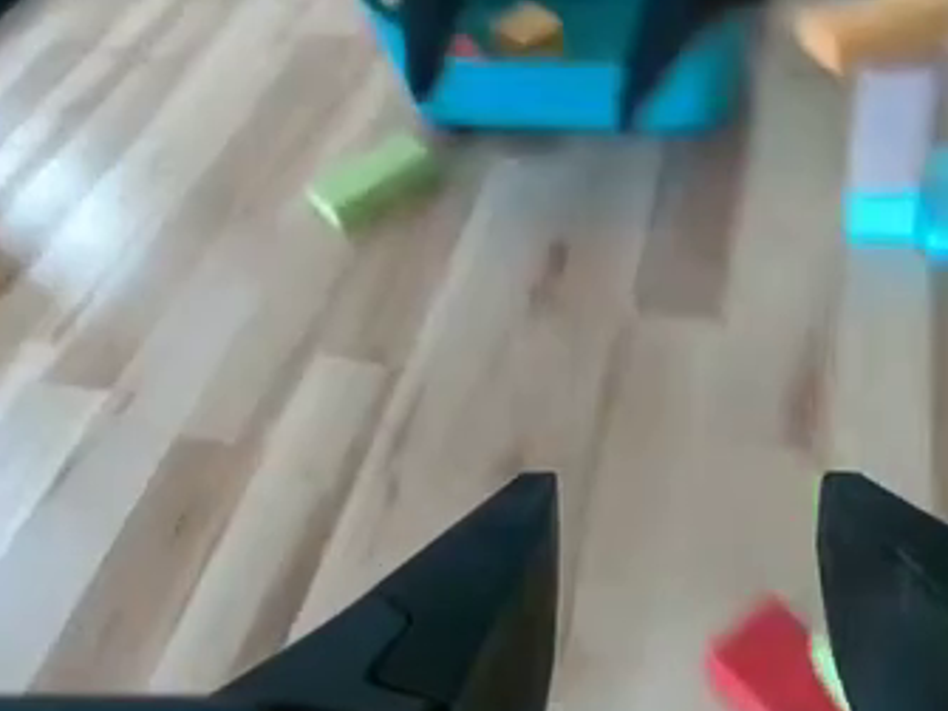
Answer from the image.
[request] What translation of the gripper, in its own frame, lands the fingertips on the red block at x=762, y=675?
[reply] 36 millimeters to the right, 136 millimeters down, 139 millimeters forward
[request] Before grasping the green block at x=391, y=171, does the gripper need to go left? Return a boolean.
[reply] True
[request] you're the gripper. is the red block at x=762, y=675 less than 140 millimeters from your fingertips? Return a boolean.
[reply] False
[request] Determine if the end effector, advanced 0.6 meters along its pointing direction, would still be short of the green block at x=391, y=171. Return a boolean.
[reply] False
